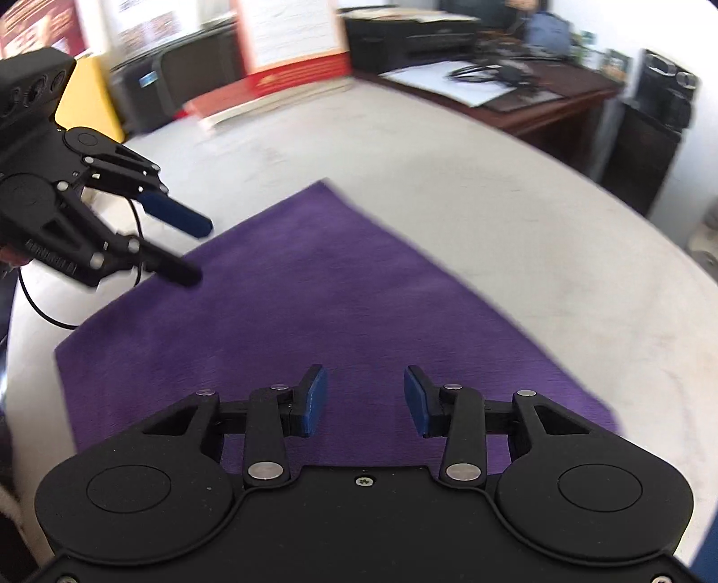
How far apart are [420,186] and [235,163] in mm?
233

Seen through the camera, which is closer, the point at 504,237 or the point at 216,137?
the point at 504,237

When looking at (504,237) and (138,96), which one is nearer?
(504,237)

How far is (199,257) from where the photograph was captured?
10.16 inches

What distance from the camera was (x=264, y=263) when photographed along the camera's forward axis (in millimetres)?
251

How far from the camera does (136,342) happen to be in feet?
0.685

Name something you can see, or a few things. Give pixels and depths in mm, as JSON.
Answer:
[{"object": "red calendar", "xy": [292, 50], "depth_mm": 429}]

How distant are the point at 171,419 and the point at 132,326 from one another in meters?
0.196

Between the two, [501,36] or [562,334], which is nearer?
[562,334]

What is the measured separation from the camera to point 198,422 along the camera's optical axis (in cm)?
7.1

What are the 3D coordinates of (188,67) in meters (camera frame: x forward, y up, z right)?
(0.461, 0.431, -0.333)

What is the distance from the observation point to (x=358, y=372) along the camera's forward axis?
0.625ft

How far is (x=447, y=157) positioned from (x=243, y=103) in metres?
0.337

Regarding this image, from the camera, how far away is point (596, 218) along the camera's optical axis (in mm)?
280

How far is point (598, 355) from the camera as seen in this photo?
191 millimetres

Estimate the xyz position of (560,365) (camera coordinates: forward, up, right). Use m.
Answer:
(0.190, -0.047, 0.130)

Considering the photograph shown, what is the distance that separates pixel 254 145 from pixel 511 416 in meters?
0.437

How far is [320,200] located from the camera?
11.87 inches
